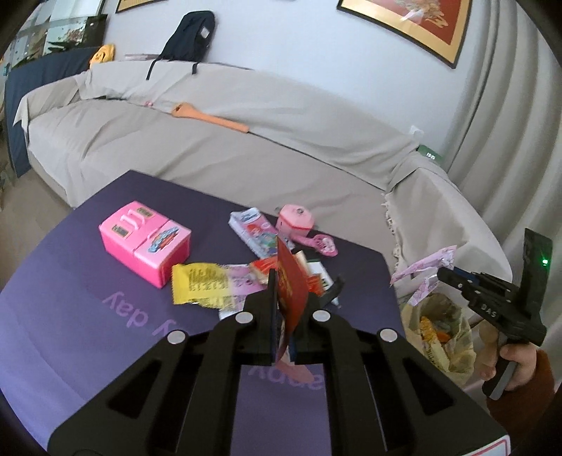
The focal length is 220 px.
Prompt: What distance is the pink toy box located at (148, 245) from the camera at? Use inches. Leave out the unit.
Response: 8.3

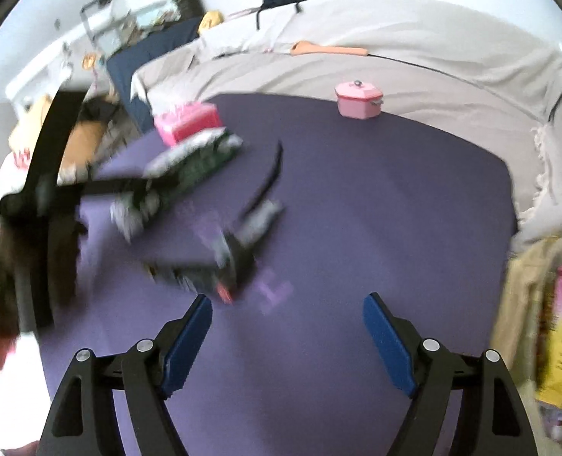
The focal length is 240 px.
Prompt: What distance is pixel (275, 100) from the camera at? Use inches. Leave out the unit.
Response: 14.9

